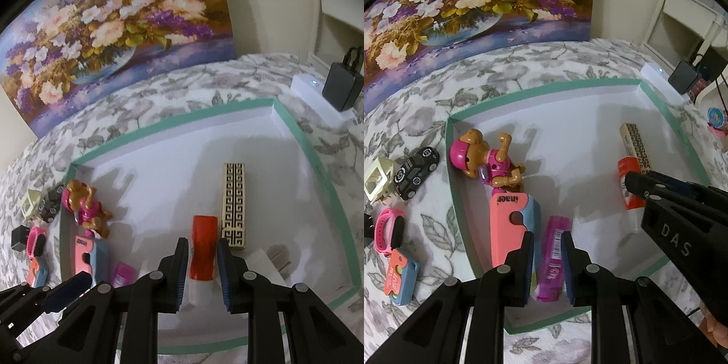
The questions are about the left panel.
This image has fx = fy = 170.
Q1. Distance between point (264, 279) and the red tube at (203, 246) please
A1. Approximately 6.0 centimeters.

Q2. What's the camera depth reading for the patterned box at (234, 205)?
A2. Somewhere near 14.2 centimeters.

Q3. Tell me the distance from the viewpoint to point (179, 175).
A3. The depth is 18.8 centimeters.

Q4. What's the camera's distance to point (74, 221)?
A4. 19.4 centimeters.

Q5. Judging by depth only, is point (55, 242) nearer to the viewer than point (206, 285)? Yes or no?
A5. no

